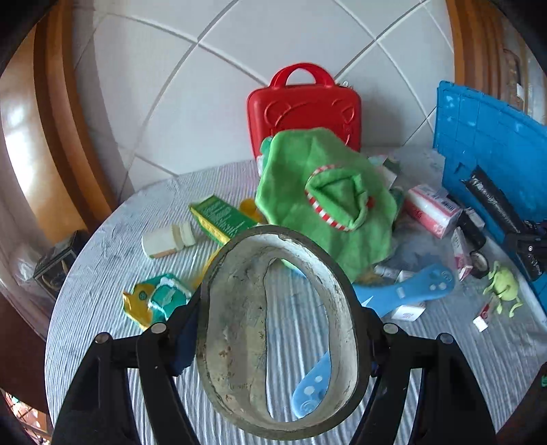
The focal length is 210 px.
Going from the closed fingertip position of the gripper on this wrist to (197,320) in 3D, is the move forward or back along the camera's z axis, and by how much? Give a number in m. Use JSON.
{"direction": "back", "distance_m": 0.045}

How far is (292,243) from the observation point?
0.332 ft

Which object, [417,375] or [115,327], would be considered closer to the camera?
[417,375]

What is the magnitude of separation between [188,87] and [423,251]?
2.351 feet

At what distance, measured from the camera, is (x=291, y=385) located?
187mm

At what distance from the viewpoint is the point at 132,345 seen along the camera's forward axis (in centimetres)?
6.3

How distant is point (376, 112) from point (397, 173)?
47.0 cm

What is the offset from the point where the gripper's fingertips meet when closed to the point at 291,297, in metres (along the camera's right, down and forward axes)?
(0.025, 0.056, 0.147)

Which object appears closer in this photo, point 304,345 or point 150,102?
point 304,345

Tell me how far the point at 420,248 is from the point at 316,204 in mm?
233

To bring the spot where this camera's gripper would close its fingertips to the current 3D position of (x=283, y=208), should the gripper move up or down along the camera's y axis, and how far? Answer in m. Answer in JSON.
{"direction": "up", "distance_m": 0.060}

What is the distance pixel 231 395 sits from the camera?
0.07 metres

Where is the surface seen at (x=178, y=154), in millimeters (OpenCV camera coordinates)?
(-312, -255, 612)

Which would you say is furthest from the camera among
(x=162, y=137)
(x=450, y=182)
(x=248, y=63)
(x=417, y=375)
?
(x=162, y=137)

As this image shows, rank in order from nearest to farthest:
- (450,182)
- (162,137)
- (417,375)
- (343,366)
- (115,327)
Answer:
(343,366), (417,375), (115,327), (450,182), (162,137)

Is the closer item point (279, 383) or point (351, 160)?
point (279, 383)

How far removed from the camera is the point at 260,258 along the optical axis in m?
0.11

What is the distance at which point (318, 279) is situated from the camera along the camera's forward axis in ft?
0.32

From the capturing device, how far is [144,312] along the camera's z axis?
24.4cm

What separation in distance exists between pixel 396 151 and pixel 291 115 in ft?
1.55

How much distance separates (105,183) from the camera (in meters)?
0.55

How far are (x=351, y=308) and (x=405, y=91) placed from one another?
88.6 centimetres

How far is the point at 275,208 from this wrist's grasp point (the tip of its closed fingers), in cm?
11.3

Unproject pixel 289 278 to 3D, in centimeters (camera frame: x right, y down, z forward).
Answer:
(2.4, 6.8, 30.3)

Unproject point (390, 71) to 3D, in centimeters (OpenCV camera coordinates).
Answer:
(42.9, -58.3, 50.4)

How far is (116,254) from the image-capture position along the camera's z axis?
0.38m

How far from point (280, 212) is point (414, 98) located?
2.750 ft
